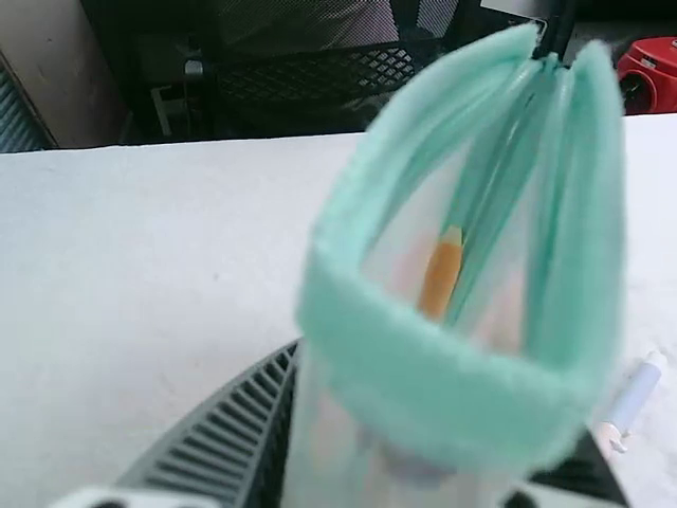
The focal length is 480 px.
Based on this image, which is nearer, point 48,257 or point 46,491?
point 46,491

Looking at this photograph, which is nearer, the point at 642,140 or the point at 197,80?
the point at 642,140

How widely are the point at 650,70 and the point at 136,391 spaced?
152.7cm

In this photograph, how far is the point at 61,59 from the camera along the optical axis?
2.599 ft

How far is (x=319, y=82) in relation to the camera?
0.706m

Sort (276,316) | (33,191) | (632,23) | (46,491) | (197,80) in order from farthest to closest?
(632,23)
(197,80)
(33,191)
(276,316)
(46,491)

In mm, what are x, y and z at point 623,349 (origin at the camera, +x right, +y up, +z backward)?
(176, -59, -299)

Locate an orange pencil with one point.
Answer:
(441, 277)

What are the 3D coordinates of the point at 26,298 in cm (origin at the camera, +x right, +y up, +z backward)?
(-21.4, -3.0, -32.6)

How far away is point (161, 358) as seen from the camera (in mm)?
295

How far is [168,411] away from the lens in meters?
0.269

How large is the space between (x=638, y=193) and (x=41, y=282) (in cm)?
48.9

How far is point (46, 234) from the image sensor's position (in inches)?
14.70

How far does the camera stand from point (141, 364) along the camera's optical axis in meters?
0.292

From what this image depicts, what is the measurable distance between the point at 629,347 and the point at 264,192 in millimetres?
297

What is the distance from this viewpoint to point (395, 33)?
2.332ft

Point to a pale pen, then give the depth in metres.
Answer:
(634, 400), 0.274 metres

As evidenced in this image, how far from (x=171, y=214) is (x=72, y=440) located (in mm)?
193

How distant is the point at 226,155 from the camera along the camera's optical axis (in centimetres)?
45.4

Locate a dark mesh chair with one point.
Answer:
(308, 74)
